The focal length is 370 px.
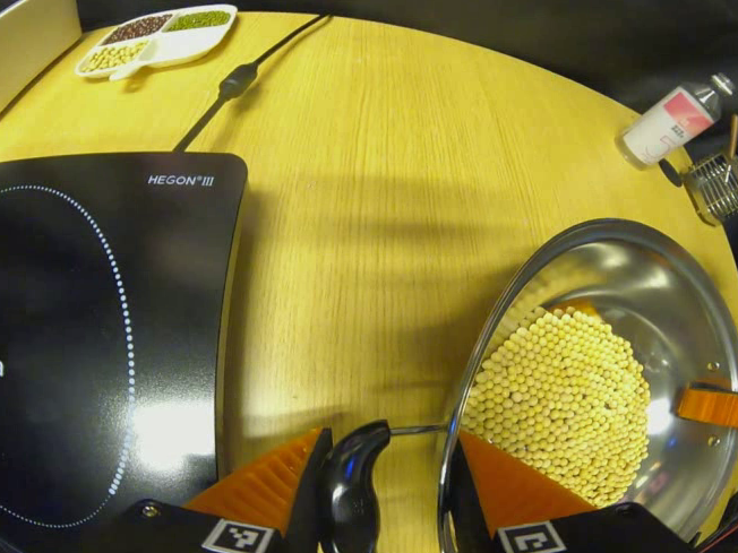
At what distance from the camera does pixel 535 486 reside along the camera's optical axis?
0.275ft

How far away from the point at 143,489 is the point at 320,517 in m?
0.076

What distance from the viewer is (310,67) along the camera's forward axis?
0.263 metres

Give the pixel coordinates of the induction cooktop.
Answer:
(59, 327)

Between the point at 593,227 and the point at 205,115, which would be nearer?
the point at 593,227

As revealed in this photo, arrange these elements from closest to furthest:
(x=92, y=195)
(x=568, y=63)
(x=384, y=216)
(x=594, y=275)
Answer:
(x=92, y=195)
(x=594, y=275)
(x=384, y=216)
(x=568, y=63)

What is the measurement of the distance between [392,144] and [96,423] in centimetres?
25.9

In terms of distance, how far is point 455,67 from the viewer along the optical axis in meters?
0.309

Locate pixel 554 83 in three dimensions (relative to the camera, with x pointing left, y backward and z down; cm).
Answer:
(-22.9, -35.3, -28.3)

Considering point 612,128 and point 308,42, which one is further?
point 612,128

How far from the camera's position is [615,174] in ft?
1.005

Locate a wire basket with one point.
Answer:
[718,188]

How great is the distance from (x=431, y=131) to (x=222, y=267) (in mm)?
205

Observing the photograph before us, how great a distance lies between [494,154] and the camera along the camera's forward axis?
0.267 metres

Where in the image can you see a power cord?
(236, 84)

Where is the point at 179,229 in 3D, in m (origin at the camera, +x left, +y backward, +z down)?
(0.082, -0.140, -0.024)

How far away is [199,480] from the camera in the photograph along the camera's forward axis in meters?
0.107

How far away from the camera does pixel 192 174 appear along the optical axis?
0.494 feet

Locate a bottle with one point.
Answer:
(664, 124)

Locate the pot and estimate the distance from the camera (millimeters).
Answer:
(670, 293), 172 millimeters

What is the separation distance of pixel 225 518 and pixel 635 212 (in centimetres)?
41.2

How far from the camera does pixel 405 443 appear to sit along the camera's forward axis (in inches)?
6.71

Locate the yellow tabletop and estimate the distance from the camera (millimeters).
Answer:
(366,212), 220 millimeters
